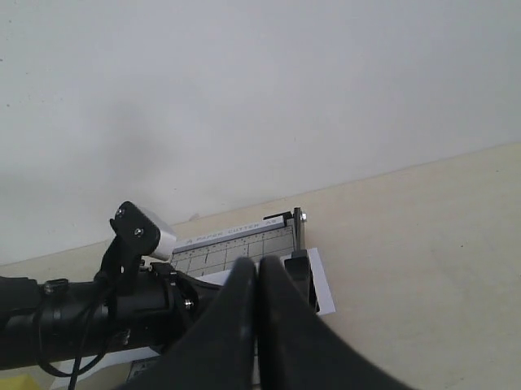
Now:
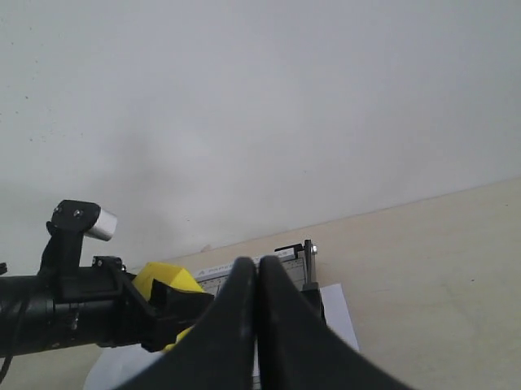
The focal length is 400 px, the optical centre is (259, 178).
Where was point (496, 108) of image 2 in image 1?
[491, 71]
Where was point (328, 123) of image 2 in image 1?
[318, 88]
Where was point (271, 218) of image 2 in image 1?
[260, 186]
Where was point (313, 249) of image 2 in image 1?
[303, 216]
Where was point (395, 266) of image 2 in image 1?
[384, 232]
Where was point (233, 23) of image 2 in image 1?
out of view
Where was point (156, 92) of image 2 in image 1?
[138, 54]
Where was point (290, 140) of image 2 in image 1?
[279, 106]
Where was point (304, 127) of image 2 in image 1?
[293, 92]
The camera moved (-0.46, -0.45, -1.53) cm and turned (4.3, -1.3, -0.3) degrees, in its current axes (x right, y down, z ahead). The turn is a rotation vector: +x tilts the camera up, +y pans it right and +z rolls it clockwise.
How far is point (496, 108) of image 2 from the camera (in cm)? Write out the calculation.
Match in image 1: (491, 71)
Lens distortion: small
With the camera's turn undone = (491, 71) rotated by (-4.3, 1.3, 0.3) degrees = (500, 103)
Shift in y = 103 − 108 = -5 px, too small to triangulate
Depth by eye ≈ 59.9 cm
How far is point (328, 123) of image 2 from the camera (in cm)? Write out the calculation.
Match in image 1: (318, 88)
Lens distortion: small
With the camera's turn undone = (318, 88) rotated by (-4.3, 1.3, 0.3) degrees = (327, 119)
Shift in y = 119 − 123 = -4 px, too small to triangulate
Depth by eye ≈ 62.6 cm
